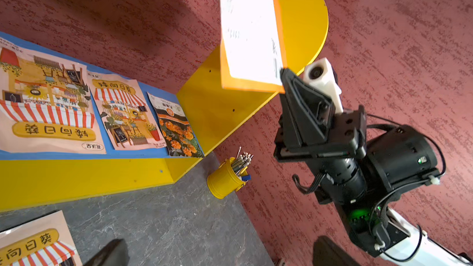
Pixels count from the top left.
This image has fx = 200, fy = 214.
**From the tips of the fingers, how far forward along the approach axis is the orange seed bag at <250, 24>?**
12.9 cm.

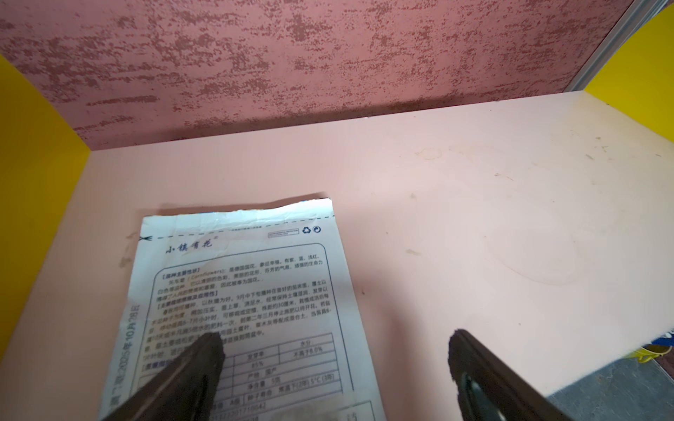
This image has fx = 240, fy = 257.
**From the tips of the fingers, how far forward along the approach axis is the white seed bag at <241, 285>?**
2.4 cm.

